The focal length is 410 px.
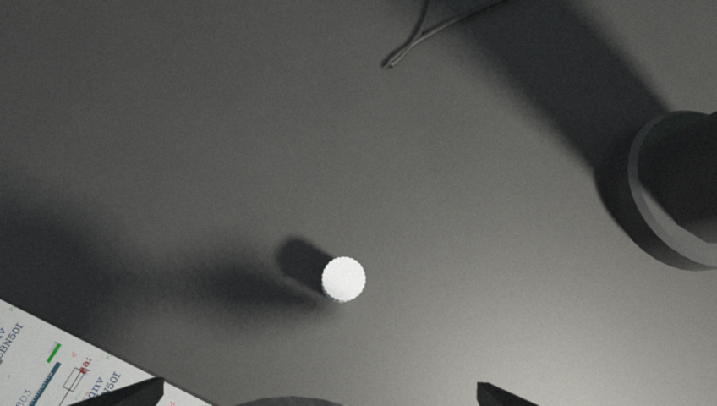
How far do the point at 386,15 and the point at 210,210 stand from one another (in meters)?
0.157

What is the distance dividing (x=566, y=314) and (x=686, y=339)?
67mm

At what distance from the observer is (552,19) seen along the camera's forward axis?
0.865ft

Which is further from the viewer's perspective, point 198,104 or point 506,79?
point 506,79

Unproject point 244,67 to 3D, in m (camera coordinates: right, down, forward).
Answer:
(-0.065, -0.078, 0.233)

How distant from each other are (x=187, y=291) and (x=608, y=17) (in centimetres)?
30.6

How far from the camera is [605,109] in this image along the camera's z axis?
0.818 feet

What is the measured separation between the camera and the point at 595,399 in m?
0.203

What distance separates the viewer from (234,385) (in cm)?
18.9

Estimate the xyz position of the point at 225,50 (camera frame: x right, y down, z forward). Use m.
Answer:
(-0.077, -0.088, 0.235)

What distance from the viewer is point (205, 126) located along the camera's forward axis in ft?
0.726

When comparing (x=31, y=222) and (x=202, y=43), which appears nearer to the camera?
(x=31, y=222)

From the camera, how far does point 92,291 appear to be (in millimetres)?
194

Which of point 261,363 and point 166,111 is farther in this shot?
point 166,111

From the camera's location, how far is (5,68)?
0.719 ft

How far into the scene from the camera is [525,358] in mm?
205

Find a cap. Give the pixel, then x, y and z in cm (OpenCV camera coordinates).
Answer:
(342, 279), at (-0.7, 3.3, 17.7)

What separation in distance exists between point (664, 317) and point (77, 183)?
0.314 meters
